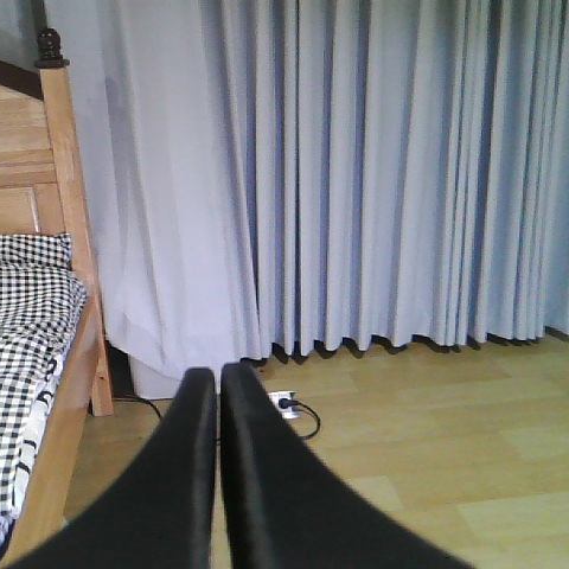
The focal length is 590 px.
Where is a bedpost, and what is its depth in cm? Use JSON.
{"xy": [55, 82], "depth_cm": 151.5}
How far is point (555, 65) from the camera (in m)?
1.839
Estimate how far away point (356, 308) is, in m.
2.062
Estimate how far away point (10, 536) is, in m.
0.851
